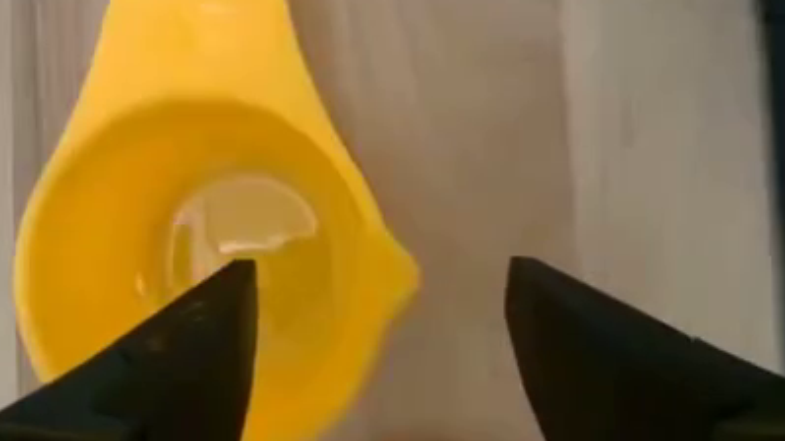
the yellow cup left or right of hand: left
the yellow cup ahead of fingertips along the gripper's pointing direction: 4.5 cm
